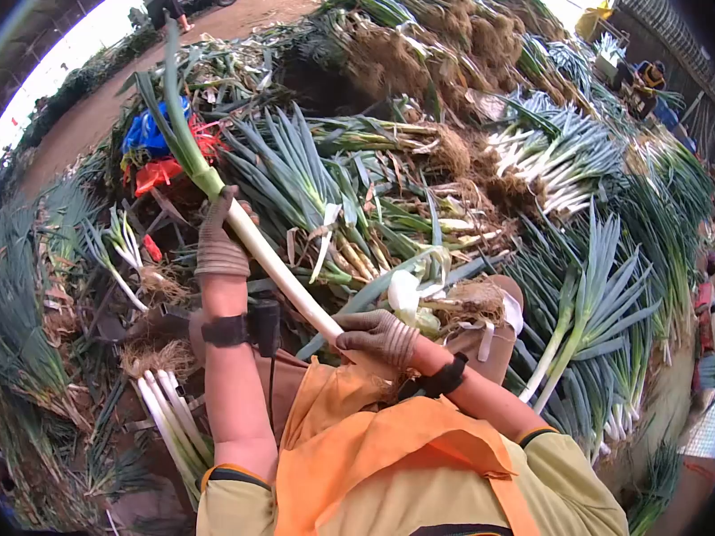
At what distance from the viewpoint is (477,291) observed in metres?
0.534

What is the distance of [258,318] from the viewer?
0.320m

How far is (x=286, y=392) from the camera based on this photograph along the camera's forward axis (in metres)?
0.441

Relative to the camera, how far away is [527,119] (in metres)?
1.112

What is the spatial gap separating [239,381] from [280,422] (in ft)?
0.578

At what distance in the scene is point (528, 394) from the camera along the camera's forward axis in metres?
0.510

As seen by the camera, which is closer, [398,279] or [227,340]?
[227,340]

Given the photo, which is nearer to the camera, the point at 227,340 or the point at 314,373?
the point at 227,340

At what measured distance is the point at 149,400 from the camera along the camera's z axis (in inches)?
22.69

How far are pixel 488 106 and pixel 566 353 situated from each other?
1.400 metres

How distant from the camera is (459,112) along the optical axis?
1.205 metres

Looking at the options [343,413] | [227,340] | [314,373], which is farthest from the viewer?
[314,373]

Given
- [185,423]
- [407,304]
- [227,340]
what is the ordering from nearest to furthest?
[227,340], [407,304], [185,423]

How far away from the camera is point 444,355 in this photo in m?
0.346

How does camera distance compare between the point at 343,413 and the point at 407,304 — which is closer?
the point at 343,413

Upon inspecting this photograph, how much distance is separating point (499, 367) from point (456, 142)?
33.76 inches

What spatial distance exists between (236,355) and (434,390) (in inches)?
10.40

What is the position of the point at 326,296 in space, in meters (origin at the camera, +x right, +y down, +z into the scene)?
(-0.088, 0.081, 0.770)

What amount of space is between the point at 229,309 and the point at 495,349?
0.462m

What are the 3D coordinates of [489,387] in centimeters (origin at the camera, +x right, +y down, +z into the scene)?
(18.3, 16.2, 32.1)

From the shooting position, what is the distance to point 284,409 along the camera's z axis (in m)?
0.417

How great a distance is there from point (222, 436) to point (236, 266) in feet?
0.700

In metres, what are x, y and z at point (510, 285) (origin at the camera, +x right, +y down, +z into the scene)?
(0.330, 0.035, 0.528)
